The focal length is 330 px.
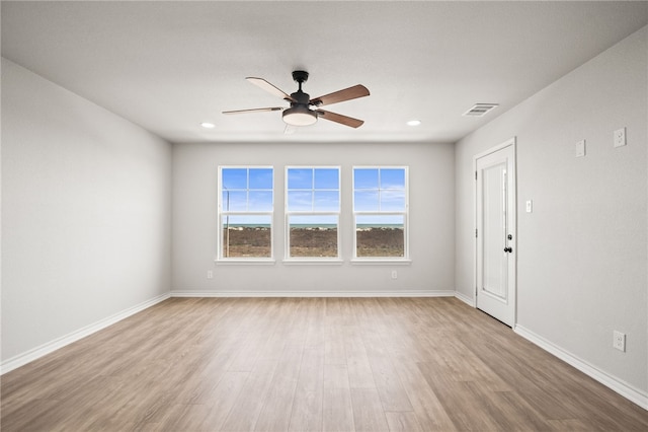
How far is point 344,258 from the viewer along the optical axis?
5.52m

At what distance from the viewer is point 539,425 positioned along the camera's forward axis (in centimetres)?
199

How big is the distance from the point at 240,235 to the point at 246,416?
4.04m

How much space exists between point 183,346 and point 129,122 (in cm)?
300

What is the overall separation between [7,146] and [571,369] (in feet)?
16.5

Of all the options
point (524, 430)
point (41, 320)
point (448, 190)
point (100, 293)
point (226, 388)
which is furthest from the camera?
point (448, 190)

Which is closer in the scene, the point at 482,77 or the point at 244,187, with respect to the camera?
the point at 482,77

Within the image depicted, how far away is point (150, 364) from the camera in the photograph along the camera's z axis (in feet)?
9.37

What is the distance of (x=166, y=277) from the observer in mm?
5422

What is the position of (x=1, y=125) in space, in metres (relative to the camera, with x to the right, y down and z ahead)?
(-2.61, -0.73, 2.69)

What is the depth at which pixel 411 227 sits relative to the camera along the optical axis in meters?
5.55

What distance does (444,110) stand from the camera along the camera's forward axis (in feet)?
12.9

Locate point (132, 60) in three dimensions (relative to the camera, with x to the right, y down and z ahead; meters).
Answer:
(-1.57, -1.27, 2.73)

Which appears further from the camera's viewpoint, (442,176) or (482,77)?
(442,176)

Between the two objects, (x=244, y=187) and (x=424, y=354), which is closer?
(x=424, y=354)

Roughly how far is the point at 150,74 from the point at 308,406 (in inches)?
119

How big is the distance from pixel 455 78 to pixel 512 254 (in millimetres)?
2080

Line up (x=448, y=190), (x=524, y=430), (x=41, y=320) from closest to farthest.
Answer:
(x=524, y=430), (x=41, y=320), (x=448, y=190)

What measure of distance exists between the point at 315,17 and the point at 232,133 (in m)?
3.09

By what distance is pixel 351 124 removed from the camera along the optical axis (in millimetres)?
3252

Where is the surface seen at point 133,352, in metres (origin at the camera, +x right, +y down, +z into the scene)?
(-1.80, 1.28, 3.14)

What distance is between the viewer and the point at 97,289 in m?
3.80

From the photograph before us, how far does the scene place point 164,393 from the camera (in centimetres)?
236
